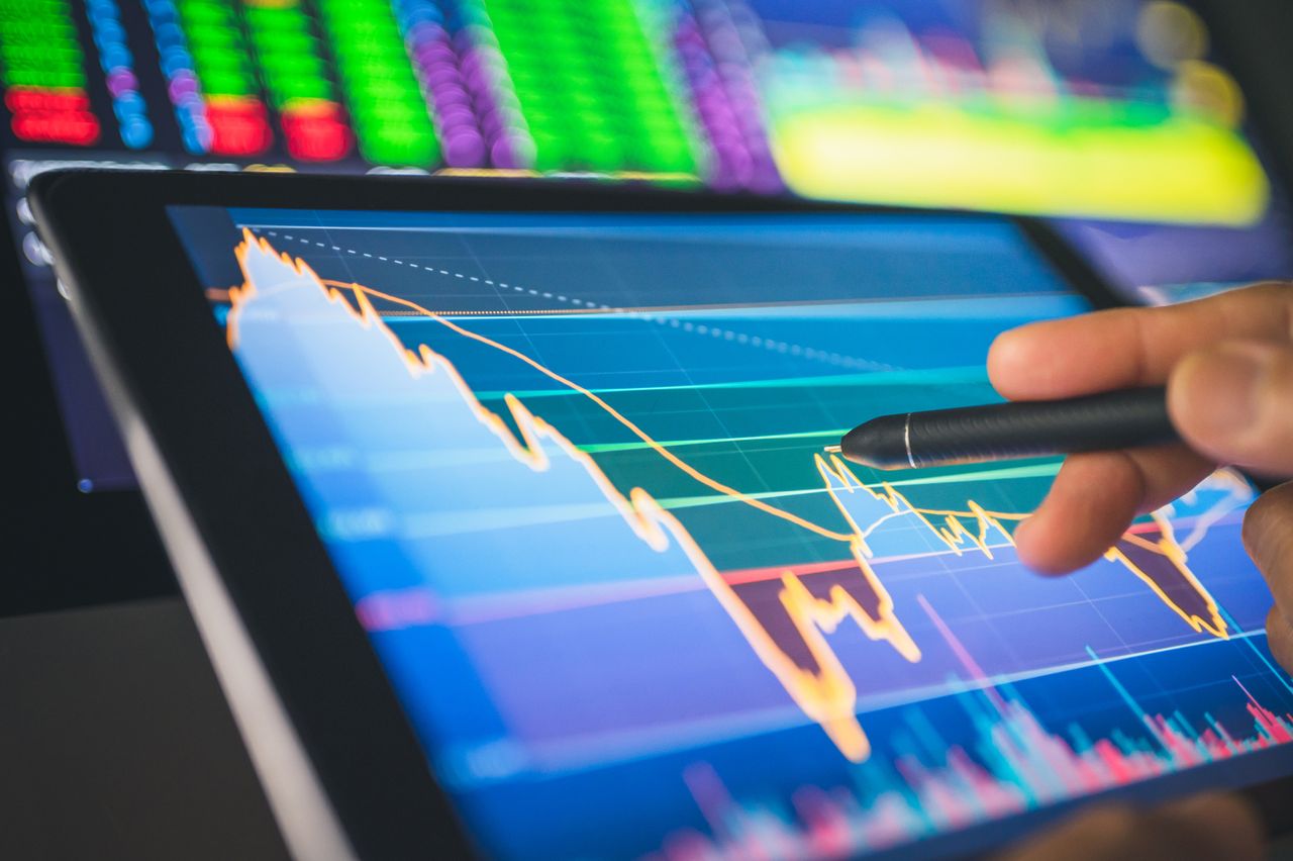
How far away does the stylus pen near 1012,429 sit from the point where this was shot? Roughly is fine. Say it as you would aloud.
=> two hundred seventy millimetres
